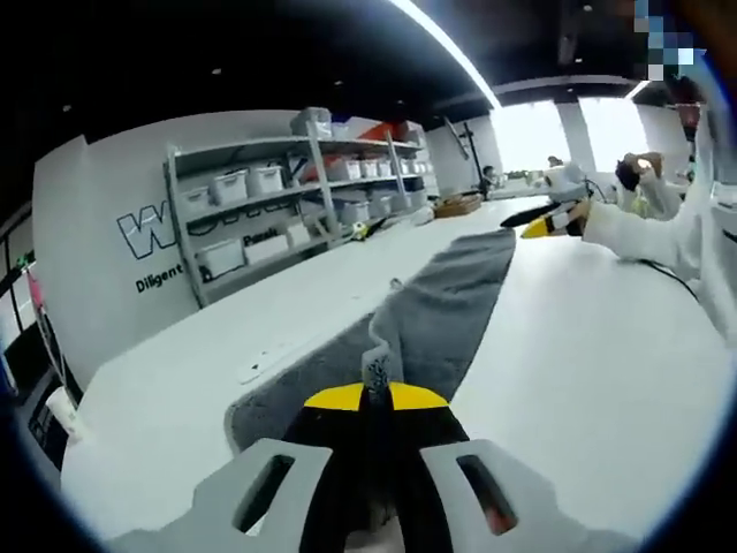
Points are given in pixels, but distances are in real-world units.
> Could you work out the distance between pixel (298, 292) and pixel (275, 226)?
2.345 meters
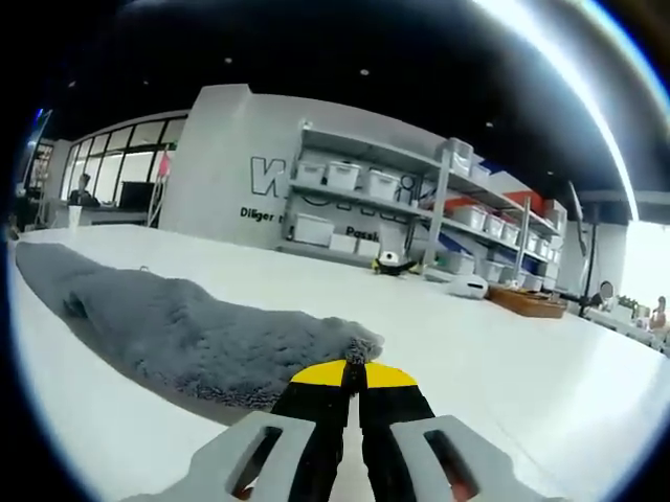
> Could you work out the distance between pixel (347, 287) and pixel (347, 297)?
0.088 meters
